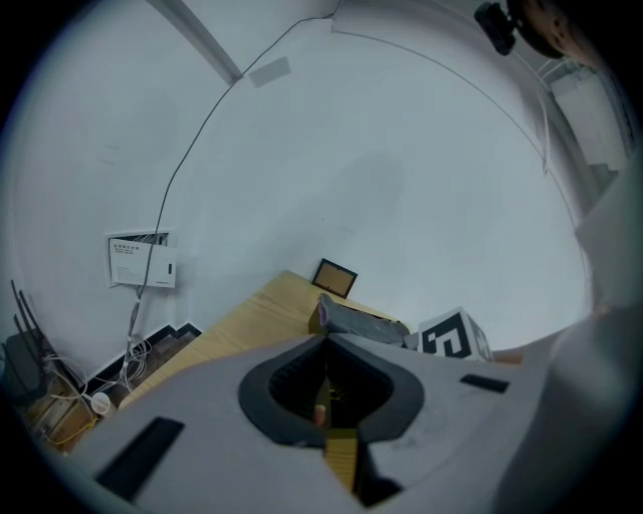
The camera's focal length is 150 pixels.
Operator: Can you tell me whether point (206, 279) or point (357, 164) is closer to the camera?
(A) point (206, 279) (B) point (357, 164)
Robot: B
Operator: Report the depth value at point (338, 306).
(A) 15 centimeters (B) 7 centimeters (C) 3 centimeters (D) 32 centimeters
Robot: D
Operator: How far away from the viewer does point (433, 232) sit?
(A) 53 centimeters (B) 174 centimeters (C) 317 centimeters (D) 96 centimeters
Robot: A
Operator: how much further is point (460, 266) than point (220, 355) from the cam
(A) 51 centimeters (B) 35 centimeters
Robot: B
